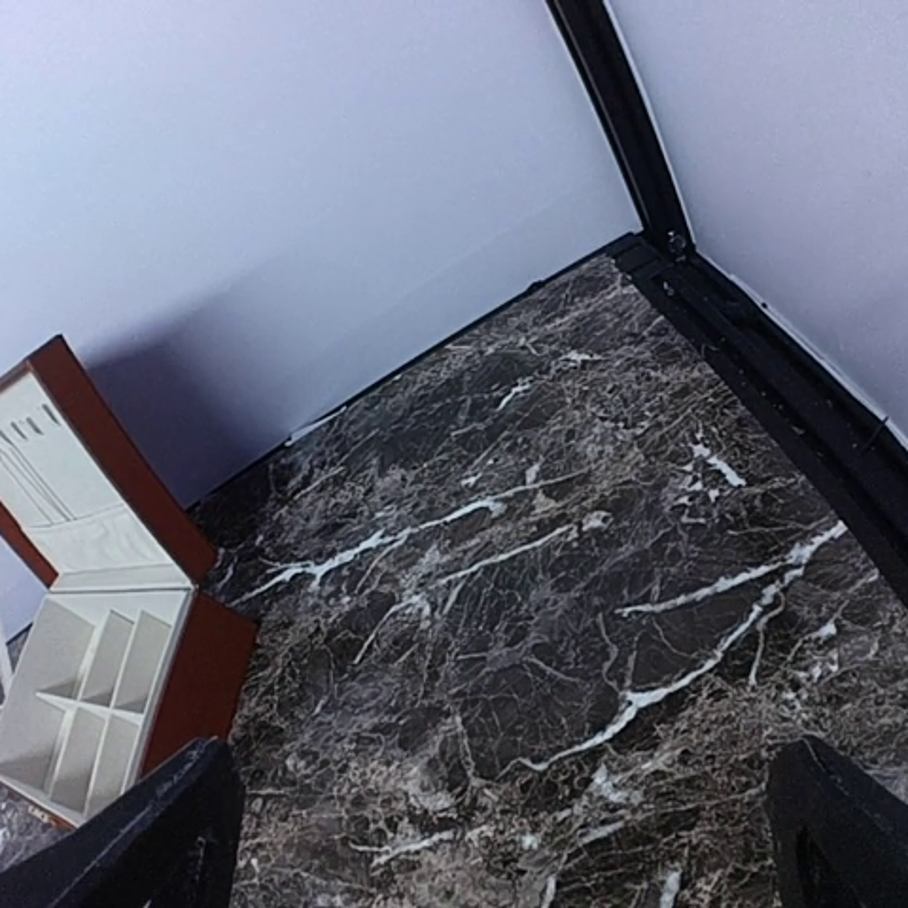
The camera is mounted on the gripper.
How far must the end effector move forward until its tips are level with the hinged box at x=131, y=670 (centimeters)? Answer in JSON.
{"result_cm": 22.4}
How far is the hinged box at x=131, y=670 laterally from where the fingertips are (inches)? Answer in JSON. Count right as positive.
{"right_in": -10.4}
